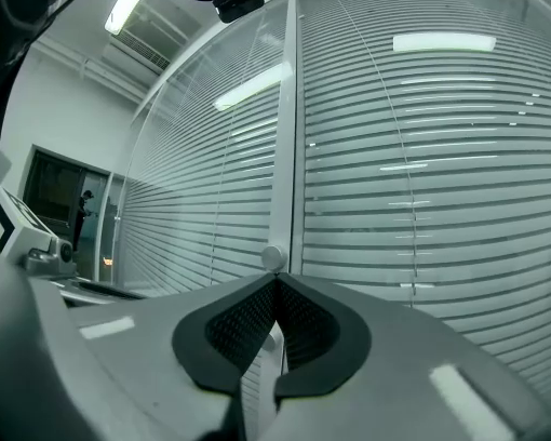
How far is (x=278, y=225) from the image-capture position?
228mm

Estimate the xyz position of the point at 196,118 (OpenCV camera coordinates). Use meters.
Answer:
(-0.281, -0.346, 0.468)

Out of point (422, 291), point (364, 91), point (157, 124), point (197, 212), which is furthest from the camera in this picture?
point (157, 124)

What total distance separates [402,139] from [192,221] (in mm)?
449

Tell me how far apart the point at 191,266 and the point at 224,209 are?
16.7 cm

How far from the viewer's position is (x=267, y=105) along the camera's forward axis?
307 mm

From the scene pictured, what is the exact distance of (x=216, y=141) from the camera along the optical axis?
1.246ft

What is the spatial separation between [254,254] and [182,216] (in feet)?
0.861

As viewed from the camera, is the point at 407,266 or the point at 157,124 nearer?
the point at 407,266

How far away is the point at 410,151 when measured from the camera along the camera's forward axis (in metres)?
0.166

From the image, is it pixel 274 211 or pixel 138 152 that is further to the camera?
pixel 138 152

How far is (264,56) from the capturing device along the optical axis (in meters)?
0.345

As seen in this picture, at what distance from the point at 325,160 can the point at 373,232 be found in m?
0.123

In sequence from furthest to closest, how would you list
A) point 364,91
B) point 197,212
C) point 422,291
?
point 197,212
point 364,91
point 422,291

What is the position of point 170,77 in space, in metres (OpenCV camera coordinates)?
(-0.892, -1.143, 0.903)

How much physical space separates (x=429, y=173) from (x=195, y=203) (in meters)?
0.462

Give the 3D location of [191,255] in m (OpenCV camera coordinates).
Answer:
(-0.200, 0.087, 0.370)

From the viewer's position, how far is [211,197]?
1.174 feet

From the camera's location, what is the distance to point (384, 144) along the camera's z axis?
0.184 m

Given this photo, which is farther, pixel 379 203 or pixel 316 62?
pixel 316 62

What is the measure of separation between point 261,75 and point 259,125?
18.6 cm

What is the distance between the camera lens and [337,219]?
210mm

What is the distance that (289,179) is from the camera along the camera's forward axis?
22.7 cm
